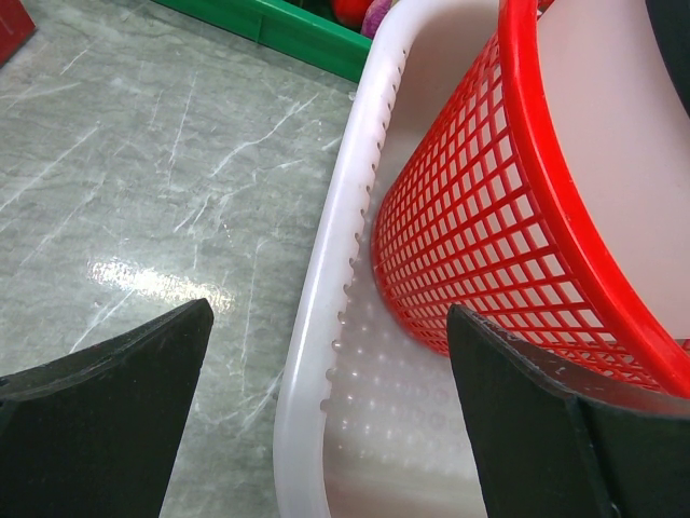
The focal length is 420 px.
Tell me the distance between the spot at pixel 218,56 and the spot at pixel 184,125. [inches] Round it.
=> It's about 3in.
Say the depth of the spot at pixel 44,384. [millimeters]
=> That's 75mm.
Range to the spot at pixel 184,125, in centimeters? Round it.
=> Looks like 35cm.
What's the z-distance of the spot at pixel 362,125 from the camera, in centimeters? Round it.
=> Depth: 20cm.
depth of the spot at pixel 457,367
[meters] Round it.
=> 0.13m.
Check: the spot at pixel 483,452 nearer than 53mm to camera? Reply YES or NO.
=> NO
